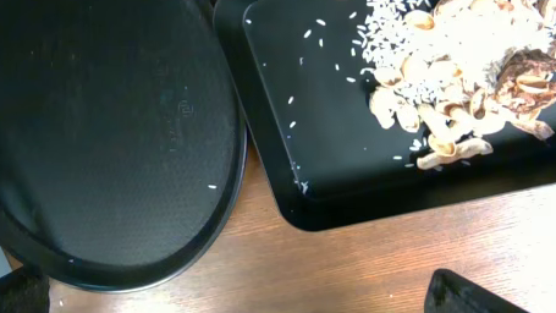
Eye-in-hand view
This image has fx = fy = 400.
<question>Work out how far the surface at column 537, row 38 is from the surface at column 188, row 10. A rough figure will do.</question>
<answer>About 0.24 metres</answer>
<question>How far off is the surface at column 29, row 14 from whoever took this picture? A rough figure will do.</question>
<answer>About 0.34 metres</answer>
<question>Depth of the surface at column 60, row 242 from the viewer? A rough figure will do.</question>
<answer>About 0.41 metres</answer>
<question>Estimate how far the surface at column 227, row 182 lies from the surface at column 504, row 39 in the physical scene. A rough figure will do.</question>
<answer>About 0.23 metres</answer>
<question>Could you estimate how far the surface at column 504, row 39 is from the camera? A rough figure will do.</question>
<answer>About 0.27 metres</answer>
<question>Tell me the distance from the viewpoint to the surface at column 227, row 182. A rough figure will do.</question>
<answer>About 0.35 metres</answer>
